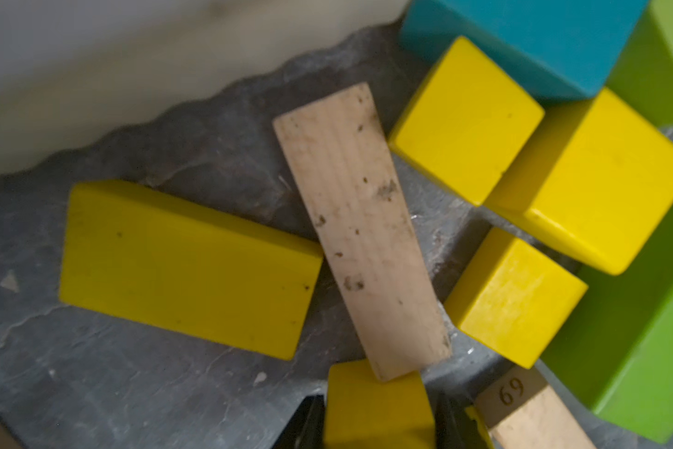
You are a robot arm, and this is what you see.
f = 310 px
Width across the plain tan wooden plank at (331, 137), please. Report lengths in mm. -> about 24 millimeters
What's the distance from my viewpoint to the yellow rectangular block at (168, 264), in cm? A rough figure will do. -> about 8 centimeters
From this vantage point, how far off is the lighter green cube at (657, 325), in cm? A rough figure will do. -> about 8 centimeters
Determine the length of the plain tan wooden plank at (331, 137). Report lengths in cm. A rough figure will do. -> about 7 centimeters
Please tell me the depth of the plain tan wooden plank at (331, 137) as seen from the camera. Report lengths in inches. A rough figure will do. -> about 3 inches
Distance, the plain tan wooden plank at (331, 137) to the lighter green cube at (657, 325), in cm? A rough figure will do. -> about 9 centimeters
